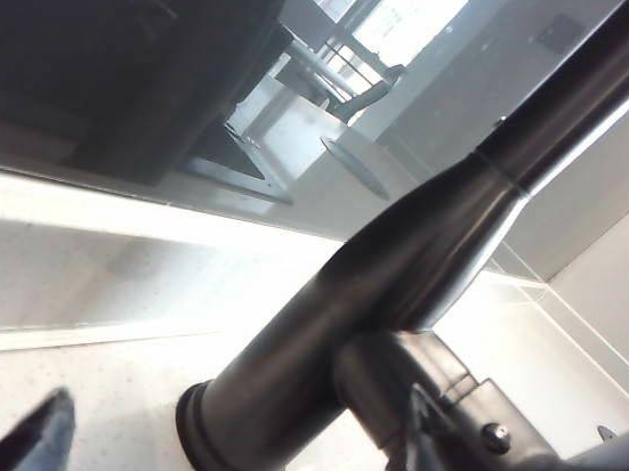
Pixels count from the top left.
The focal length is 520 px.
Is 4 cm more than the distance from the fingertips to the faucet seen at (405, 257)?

No

